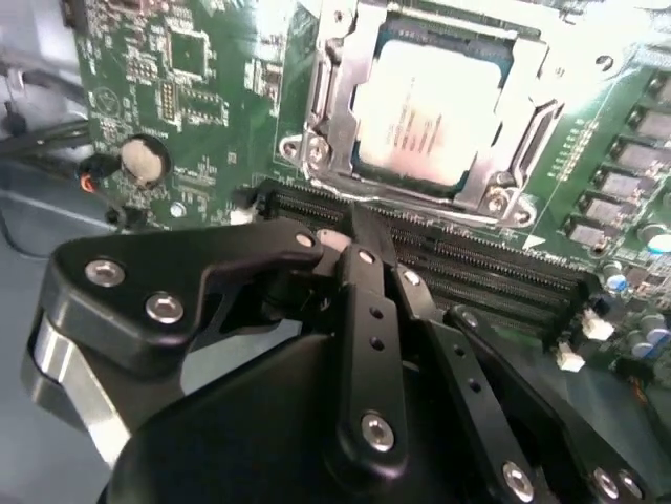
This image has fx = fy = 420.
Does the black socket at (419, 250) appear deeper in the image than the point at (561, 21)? Yes
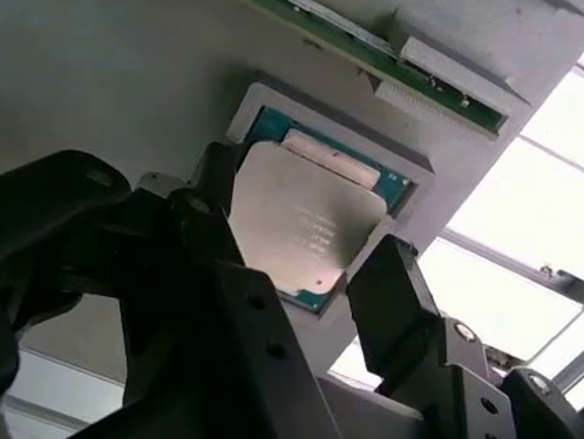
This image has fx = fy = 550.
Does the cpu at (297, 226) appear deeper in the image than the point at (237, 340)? Yes
